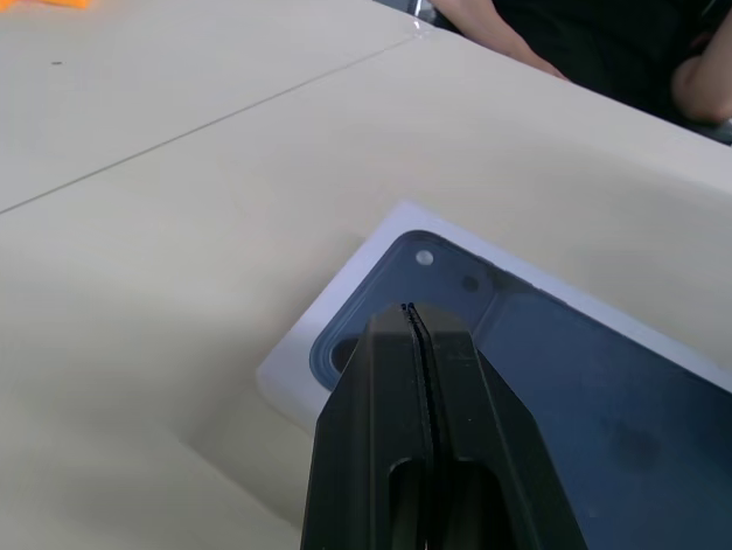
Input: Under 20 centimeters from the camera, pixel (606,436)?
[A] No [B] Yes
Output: [B] Yes
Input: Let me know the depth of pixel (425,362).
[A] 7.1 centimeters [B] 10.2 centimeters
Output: [A] 7.1 centimeters
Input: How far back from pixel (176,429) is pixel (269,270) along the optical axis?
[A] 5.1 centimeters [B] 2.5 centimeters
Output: [A] 5.1 centimeters
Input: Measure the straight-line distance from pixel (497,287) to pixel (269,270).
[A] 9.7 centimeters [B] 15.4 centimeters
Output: [A] 9.7 centimeters
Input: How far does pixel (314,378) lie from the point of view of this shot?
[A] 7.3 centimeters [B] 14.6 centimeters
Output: [B] 14.6 centimeters
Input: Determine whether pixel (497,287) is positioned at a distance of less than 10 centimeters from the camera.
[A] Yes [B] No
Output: [B] No
